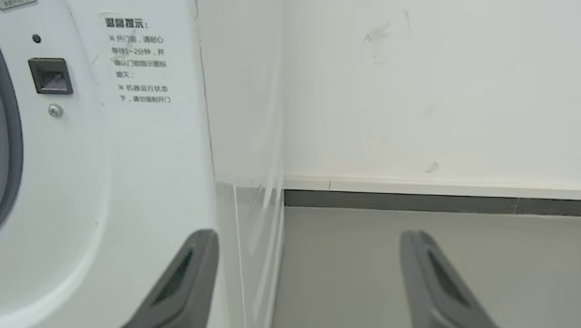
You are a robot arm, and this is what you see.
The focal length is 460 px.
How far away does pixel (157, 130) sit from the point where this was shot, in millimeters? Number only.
281
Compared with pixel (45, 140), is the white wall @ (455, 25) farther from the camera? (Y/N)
Y
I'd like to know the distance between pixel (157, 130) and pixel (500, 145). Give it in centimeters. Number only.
78.5
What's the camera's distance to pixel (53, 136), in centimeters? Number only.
31.2
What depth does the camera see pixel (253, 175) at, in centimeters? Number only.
45.7
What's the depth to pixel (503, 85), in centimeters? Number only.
84.0
